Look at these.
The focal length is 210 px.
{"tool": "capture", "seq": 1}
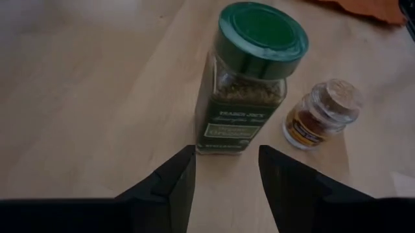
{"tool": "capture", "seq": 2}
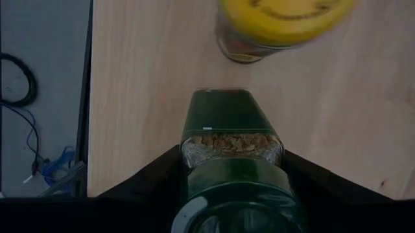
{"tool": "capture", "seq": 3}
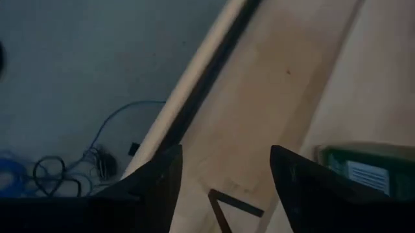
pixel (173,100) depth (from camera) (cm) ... 28.3
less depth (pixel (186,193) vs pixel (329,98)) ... pixel (329,98)
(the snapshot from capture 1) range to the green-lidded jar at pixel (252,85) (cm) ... 9.9
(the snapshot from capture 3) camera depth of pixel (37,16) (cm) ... 92.1
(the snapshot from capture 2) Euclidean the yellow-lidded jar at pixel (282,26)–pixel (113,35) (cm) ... 15.1
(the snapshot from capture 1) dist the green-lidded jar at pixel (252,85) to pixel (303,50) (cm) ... 2.6
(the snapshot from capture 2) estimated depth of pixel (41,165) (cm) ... 119.8
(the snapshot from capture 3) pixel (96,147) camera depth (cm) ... 95.4
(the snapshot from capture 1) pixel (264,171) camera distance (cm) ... 9.6
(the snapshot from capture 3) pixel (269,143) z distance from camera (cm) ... 30.1
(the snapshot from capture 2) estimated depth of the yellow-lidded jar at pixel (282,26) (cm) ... 6.7
